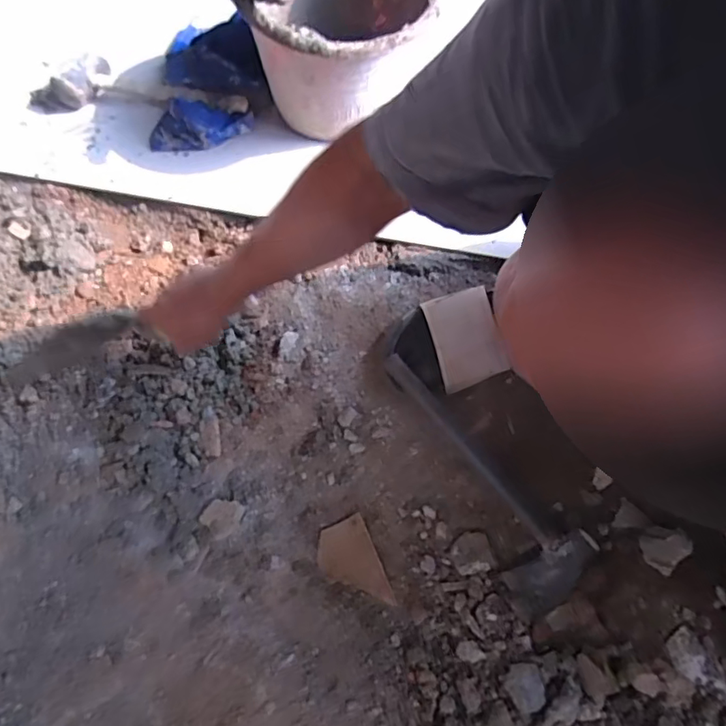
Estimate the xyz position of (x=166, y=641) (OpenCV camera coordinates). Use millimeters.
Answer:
(-190, 263, 507)

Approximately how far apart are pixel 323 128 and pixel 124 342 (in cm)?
40.6

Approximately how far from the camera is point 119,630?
0.507 m

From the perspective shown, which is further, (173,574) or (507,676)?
(173,574)

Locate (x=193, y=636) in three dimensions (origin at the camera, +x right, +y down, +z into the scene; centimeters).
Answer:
(-16.5, 26.0, 51.1)

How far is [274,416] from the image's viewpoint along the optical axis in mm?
593

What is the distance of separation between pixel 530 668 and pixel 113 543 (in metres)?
0.409

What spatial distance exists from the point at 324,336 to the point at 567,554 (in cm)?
34.4

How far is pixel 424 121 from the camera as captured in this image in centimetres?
28.2

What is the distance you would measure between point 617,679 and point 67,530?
1.765ft

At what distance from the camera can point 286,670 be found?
501 millimetres

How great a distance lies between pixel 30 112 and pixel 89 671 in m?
0.784

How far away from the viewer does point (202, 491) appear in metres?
0.557

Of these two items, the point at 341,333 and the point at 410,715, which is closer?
the point at 410,715

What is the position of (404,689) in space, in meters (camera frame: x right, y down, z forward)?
(0.036, 0.290, 0.494)

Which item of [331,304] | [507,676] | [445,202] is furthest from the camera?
[331,304]

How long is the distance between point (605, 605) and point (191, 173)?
2.340ft

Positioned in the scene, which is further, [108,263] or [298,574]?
[108,263]

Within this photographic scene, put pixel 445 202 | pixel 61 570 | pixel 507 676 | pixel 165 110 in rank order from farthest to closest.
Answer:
pixel 165 110, pixel 61 570, pixel 507 676, pixel 445 202

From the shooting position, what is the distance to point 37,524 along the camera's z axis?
1.743 feet

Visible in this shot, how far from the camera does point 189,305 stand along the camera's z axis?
0.478 metres

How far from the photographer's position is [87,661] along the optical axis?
49.6 cm

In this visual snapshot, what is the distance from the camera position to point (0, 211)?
0.702 m
